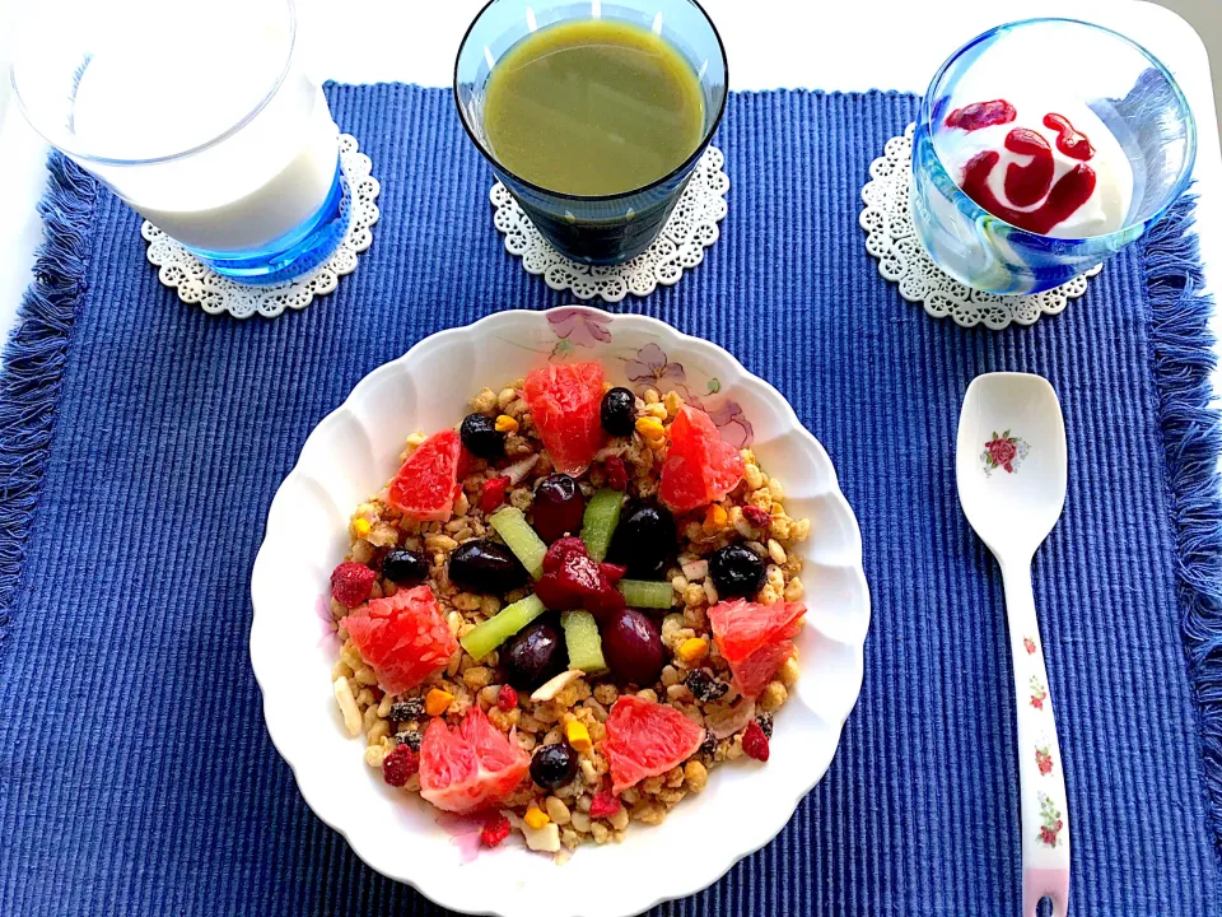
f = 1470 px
closer to viewer the white paper doily near (922, 268) vs the grapefruit segment near (401, 638): The grapefruit segment
gripper opening for the grapefruit segment near (401, 638): 3.3 centimeters
the blue-rimmed glass near (1062, 83) span across: 8.5 centimeters
the white paper doily near (922, 268) to the grapefruit segment near (401, 638) dist: 22.4 centimeters
